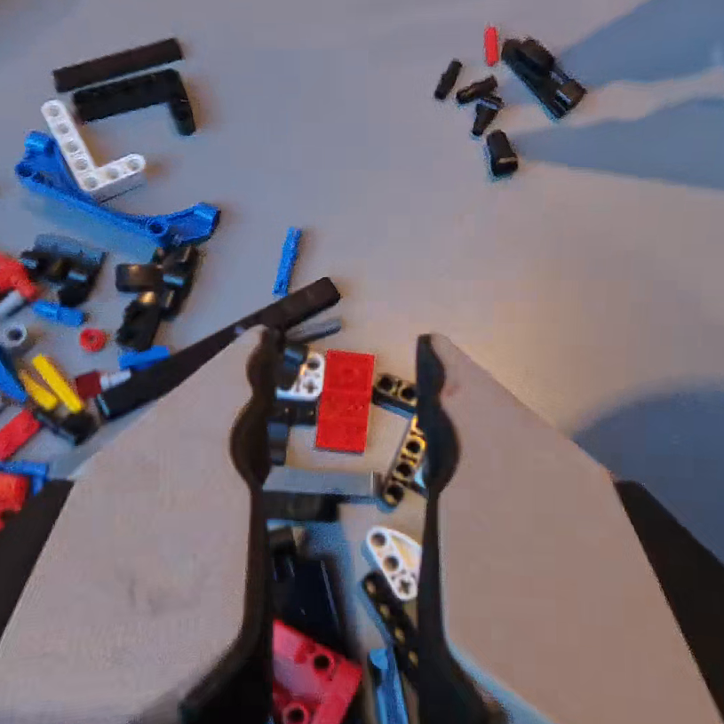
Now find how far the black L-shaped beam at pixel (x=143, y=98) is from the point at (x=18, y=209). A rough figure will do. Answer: Looks like 2 inches.
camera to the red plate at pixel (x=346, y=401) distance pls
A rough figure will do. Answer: It's 9 inches away.
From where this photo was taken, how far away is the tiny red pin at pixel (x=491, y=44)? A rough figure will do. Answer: Maybe 11 inches.
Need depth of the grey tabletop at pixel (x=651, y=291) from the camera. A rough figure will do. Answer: It's about 10 inches away.
